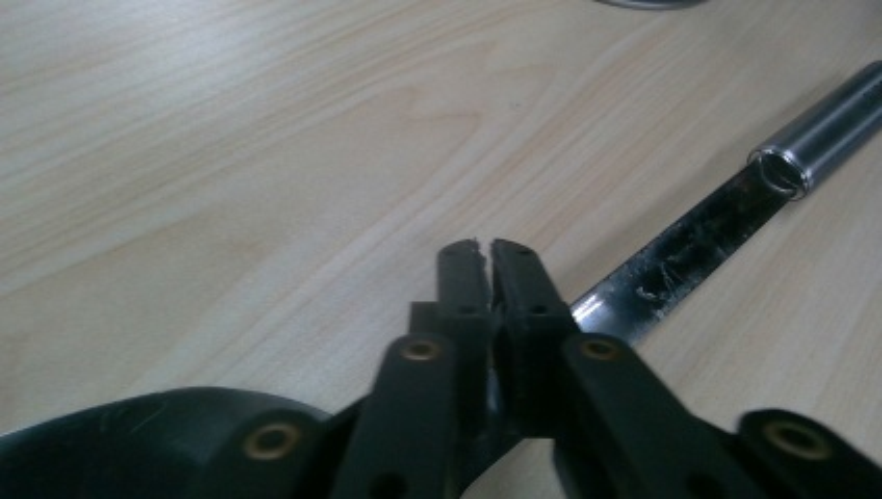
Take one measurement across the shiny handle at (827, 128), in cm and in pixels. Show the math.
Actual span: about 2.0 cm
Endpoints: (811, 106), (847, 155)
Span in pixels = sqrt((847 - 811)^2 + (155 - 106)^2) = 61 px
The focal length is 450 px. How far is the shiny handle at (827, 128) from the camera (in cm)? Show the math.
Depth = focal length * actual span / span in pixels = 450 * 2.0 / 61 = 14.8 cm
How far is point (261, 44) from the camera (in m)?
0.15
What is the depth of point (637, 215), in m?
0.15
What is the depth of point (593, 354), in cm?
6.7
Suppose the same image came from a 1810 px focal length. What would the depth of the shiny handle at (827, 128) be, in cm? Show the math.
Depth = focal length * actual span / span in pixels = 1810 * 2.0 / 61 = 59.3 cm
